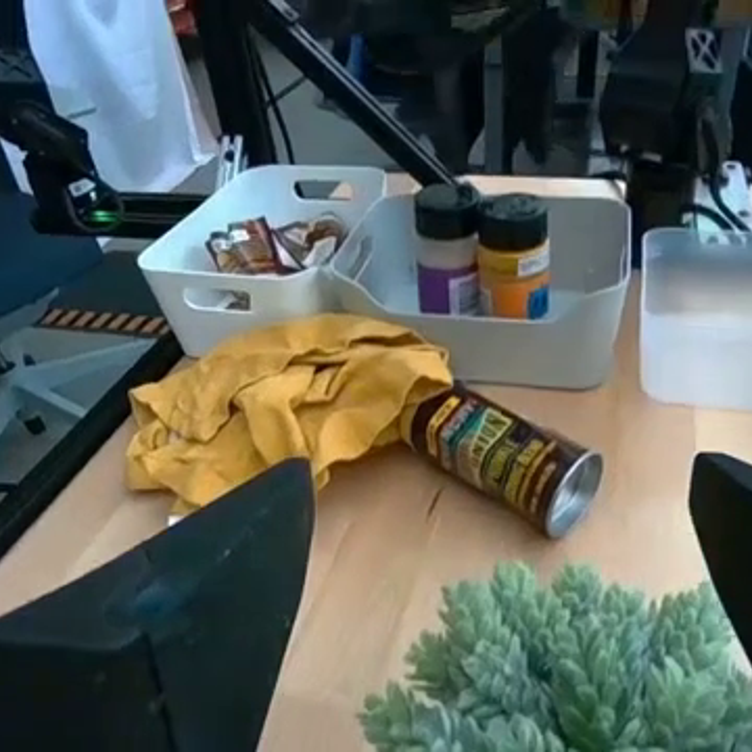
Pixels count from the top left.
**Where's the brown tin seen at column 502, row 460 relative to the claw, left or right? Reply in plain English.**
The side of the gripper that the brown tin seen at column 502, row 460 is on is the right.

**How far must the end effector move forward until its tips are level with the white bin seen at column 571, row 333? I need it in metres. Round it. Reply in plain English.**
Projected onto the approach axis, the distance from the fingertips to the white bin seen at column 571, row 333 comes to 0.32 metres.

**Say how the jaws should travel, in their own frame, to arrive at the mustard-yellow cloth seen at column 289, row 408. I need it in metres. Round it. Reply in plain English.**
The fingertips will meet the mustard-yellow cloth seen at column 289, row 408 after a gripper-frame move of 0.09 metres to the left, 0.09 metres down and 0.25 metres forward.

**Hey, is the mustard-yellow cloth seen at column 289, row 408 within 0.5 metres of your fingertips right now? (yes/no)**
Yes.

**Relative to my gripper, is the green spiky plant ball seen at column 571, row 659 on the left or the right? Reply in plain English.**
To line up with the green spiky plant ball seen at column 571, row 659, the gripper must shift right.

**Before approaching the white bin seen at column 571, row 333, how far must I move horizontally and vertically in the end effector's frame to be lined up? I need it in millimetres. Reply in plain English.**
To line the gripper up with the white bin seen at column 571, row 333 in its own frame, it should move 77 millimetres to the right and 71 millimetres down.

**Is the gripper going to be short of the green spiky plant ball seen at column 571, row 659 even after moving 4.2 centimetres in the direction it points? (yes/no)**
No.

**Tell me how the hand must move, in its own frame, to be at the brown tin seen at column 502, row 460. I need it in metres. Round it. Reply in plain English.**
In the end effector's frame, the offset from the fingertips to the brown tin seen at column 502, row 460 is 0.03 metres to the right, 0.11 metres down and 0.22 metres forward.

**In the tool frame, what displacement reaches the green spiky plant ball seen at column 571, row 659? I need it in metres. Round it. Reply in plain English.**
In the end effector's own frame, reaching the green spiky plant ball seen at column 571, row 659 takes a move of 0.02 metres to the right, 0.06 metres down and 0.03 metres forward.

